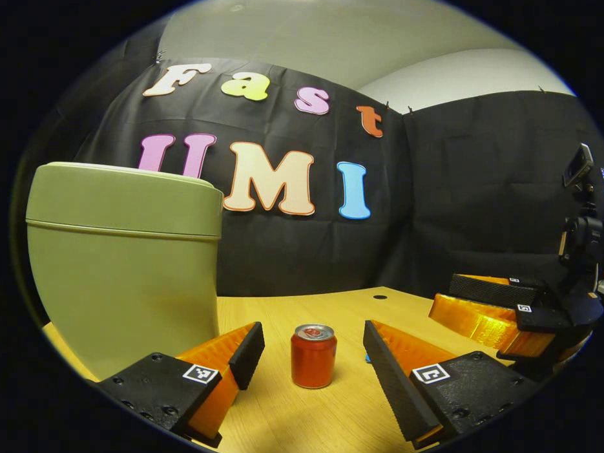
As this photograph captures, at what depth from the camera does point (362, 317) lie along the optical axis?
19.74 inches

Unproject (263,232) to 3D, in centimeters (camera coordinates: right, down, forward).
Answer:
(-13.5, 2.2, 71.0)

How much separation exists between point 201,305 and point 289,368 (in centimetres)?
21.2

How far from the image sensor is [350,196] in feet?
2.83

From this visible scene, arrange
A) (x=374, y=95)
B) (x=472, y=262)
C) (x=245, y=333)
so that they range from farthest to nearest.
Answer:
(x=374, y=95), (x=472, y=262), (x=245, y=333)

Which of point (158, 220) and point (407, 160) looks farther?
point (407, 160)

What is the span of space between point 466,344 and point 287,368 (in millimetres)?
361

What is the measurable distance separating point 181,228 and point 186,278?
43 mm

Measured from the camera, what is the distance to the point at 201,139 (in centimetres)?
62.3

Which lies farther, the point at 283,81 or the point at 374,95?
the point at 374,95

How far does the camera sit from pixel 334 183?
0.84 m

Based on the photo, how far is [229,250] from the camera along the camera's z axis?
0.66 metres

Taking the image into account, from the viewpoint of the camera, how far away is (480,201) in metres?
0.70

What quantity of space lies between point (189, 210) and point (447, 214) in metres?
1.04

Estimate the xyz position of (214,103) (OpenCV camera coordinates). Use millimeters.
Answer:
(-364, -571, 648)

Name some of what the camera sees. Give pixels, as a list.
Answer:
- light wooden table [304,415]
- pale green plastic garbage bin [123,267]

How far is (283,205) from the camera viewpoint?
0.74 m

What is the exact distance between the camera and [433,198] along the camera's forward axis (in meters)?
0.90
